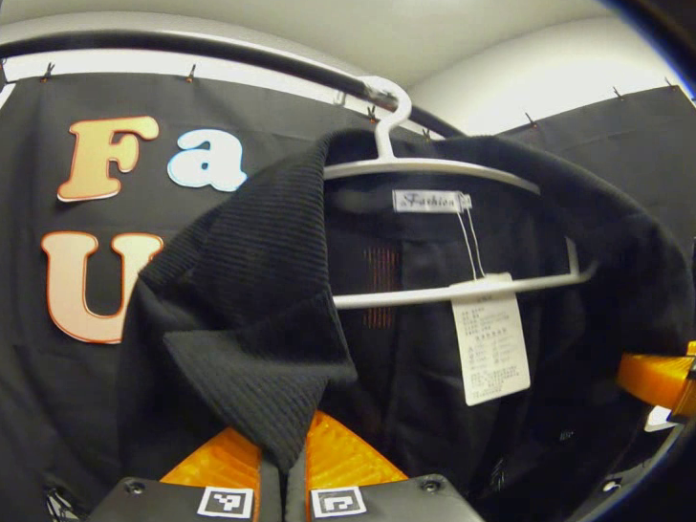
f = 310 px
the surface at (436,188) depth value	21.1 centimeters
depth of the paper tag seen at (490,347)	19.0 centimeters
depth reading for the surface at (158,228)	63.2 centimeters
